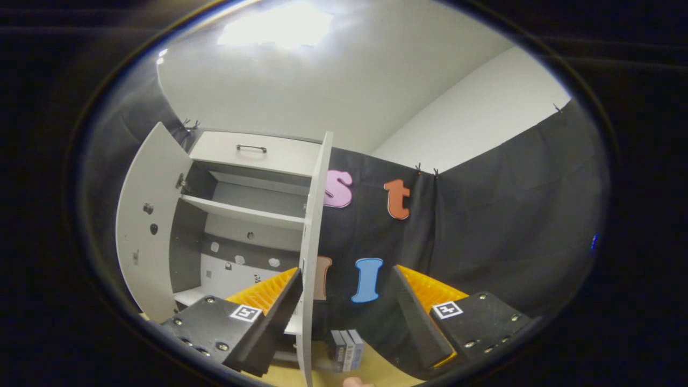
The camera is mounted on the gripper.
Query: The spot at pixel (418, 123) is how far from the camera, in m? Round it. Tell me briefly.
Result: In camera coordinates, the spot at pixel (418, 123) has a depth of 1.7 m.
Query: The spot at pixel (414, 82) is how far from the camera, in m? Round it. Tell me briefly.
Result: In camera coordinates, the spot at pixel (414, 82) has a depth of 1.4 m.
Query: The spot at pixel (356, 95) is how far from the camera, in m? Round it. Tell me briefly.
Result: In camera coordinates, the spot at pixel (356, 95) has a depth of 1.7 m.
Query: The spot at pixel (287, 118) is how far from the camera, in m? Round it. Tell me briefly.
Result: In camera coordinates, the spot at pixel (287, 118) has a depth of 2.0 m.
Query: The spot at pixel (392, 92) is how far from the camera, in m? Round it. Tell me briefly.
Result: In camera coordinates, the spot at pixel (392, 92) has a depth of 1.6 m.
